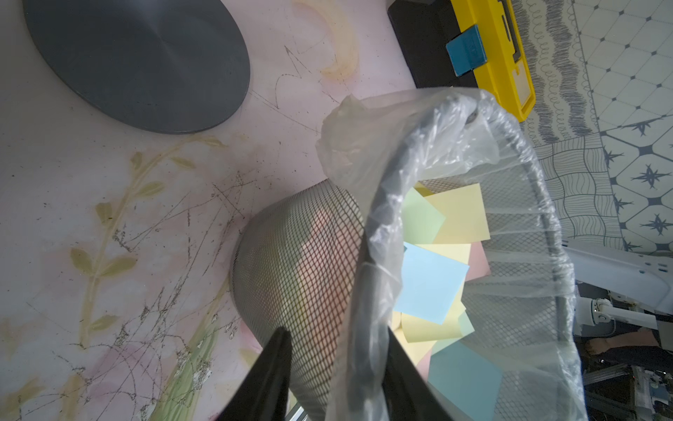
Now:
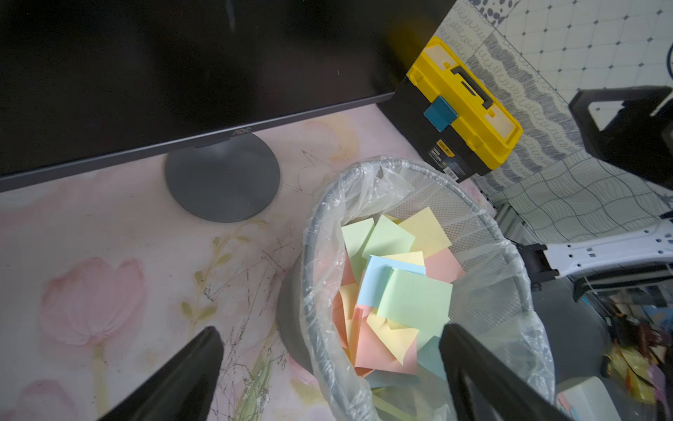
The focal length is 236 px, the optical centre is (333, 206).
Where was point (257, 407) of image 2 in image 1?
[193, 383]
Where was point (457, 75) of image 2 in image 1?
[500, 4]
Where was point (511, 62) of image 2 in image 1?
[557, 9]
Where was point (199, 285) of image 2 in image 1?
[105, 225]
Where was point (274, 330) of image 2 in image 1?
[224, 292]
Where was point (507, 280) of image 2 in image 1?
[547, 298]
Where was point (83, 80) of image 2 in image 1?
out of view
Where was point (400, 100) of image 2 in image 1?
[424, 16]
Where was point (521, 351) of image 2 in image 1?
[550, 386]
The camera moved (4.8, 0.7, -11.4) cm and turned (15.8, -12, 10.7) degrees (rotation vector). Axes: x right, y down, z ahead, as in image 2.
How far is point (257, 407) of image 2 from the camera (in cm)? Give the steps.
Match in image 1: (193, 383)
Lens distortion: small, but non-square pixels can throw off triangulation
Depth ≈ 33.6 cm
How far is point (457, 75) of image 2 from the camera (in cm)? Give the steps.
Match in image 1: (500, 4)
Lens distortion: small, but non-square pixels can throw off triangulation
Depth ≈ 59.8 cm
